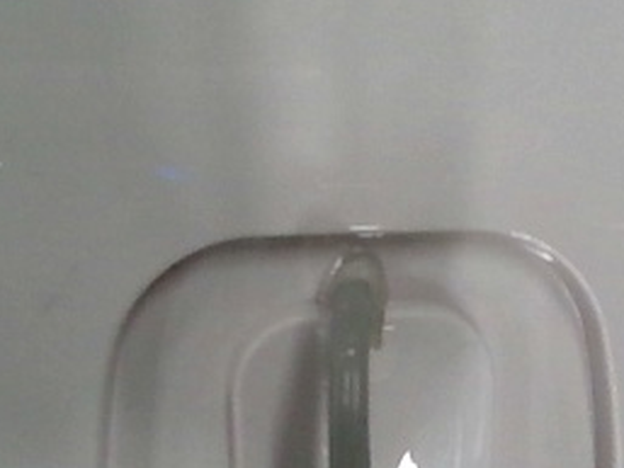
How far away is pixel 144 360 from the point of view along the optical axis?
0.565 ft

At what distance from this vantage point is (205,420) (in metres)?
0.175

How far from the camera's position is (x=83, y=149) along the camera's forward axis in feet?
0.567

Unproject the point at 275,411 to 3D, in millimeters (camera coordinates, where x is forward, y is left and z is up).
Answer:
(174, 7, -33)

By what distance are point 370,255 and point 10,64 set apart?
0.070 metres

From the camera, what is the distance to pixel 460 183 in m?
0.176

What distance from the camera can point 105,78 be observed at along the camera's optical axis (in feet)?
0.565

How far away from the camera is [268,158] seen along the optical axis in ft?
0.559

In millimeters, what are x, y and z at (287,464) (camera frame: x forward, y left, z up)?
(174, 4, -43)

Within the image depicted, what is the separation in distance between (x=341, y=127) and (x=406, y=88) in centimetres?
1.5

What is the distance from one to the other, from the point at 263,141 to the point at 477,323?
0.173 feet

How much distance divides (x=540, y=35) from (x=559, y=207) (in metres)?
0.033

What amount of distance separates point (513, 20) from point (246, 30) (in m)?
0.050

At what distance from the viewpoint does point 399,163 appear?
174mm

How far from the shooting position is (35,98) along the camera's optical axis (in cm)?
17.1

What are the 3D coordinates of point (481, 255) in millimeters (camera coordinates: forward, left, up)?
(177, -32, -4)

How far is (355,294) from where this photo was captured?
17.2 cm
